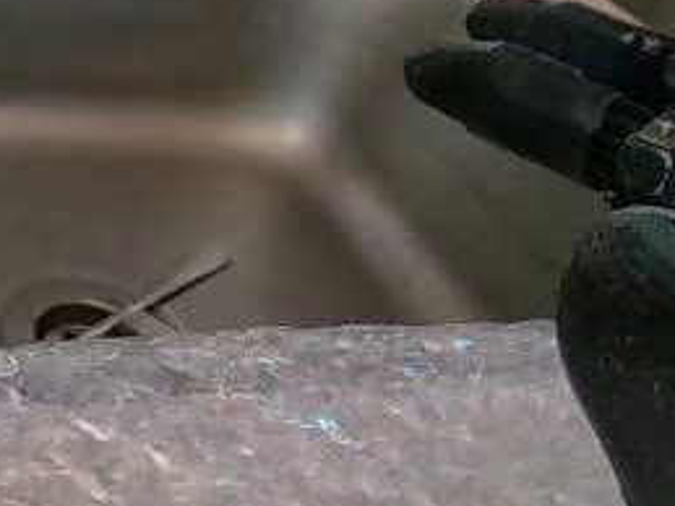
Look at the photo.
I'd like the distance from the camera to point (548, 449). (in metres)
approximately 0.213 m
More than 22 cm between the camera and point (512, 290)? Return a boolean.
true
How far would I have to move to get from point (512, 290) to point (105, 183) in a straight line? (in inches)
approximately 8.1 in
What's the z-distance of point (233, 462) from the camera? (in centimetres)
approximately 17.8 cm
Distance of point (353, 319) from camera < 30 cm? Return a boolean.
false
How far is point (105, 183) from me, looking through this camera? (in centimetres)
approximately 52.7 cm
